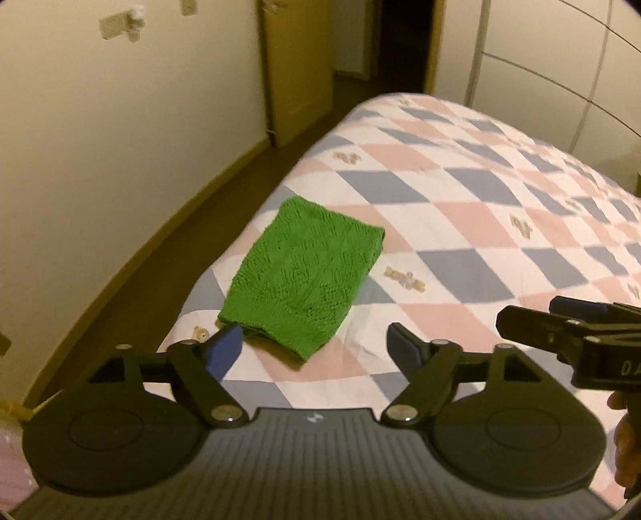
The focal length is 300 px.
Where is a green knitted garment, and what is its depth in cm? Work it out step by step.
Location: (305, 276)
Opposite edges: (250, 248), (353, 302)
Size in pixels = sqrt((353 - 250)^2 + (302 - 248)^2) = 116 px
True size ≈ 19.7 cm
Distance from the camera = focal length * true size / size in pixels = 300 * 19.7 / 116 = 50.9 cm
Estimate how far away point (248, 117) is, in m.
1.614
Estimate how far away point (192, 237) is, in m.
1.408
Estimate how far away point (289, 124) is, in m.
1.886
